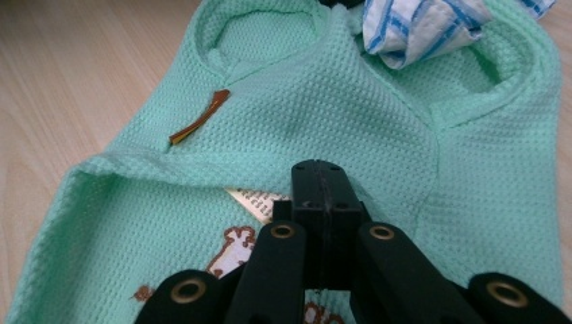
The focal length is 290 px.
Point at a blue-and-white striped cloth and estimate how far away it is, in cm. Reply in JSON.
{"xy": [416, 30], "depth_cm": 12.0}
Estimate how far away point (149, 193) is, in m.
0.099
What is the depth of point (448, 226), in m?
0.088
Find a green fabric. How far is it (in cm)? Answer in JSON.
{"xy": [436, 130], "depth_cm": 10.0}
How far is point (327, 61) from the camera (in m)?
0.101
